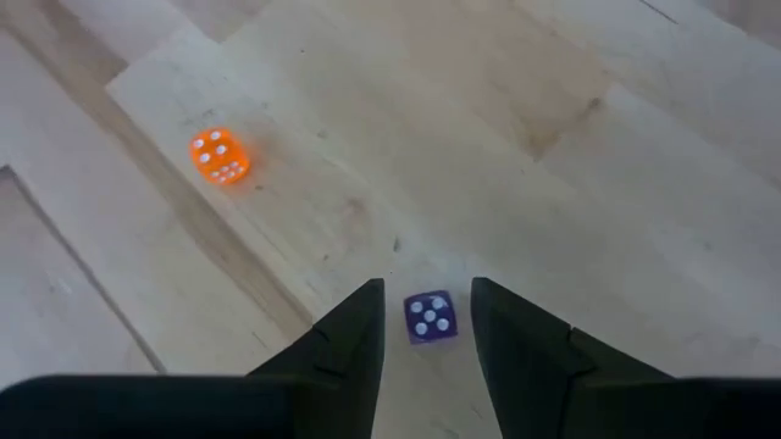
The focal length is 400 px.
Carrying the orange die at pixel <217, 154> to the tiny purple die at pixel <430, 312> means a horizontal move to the right in the frame.
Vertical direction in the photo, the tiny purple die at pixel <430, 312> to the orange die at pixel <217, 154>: up.
